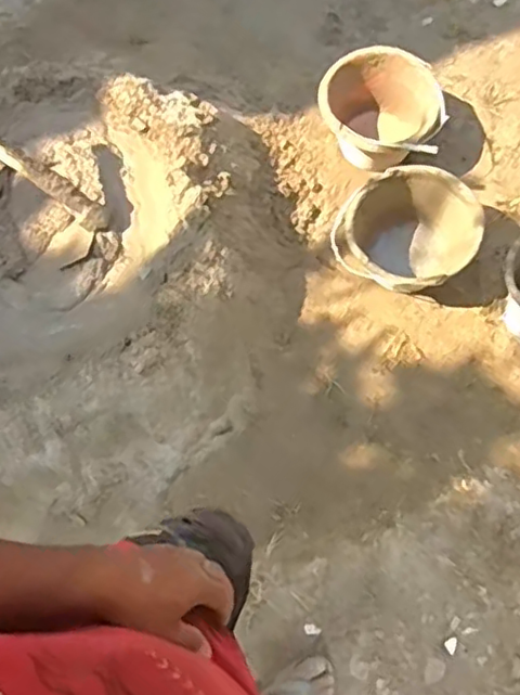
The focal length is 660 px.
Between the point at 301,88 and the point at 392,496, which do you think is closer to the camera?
the point at 392,496

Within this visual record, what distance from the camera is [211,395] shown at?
1.468m

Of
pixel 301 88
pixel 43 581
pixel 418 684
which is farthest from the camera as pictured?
pixel 301 88

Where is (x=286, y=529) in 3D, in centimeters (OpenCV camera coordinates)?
(5.8, 39.5, 145.9)

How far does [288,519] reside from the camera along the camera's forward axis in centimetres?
146.6

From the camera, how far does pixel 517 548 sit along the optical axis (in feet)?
4.716

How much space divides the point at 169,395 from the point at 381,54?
102.9cm

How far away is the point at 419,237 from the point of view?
5.388 feet

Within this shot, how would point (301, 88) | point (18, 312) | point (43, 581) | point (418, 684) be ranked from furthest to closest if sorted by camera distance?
point (301, 88)
point (18, 312)
point (418, 684)
point (43, 581)

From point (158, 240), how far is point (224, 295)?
220 mm

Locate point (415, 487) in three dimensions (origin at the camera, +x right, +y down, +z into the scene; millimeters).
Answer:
(345, 310, 1487)

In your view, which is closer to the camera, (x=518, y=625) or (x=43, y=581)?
(x=43, y=581)

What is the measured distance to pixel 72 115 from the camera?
1649 millimetres

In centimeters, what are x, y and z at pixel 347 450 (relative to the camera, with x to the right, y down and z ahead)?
(19.8, 23.2, 151.3)

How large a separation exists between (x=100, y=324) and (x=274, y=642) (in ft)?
2.531

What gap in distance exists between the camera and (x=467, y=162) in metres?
1.746

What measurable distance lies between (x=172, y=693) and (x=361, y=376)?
1.202 metres

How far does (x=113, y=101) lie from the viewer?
1.572 metres

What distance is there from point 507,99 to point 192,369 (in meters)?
1.175

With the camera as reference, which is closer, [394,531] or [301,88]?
[394,531]

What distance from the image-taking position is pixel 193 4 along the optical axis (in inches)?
75.64

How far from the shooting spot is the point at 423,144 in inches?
61.95

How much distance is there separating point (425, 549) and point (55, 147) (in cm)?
128.0
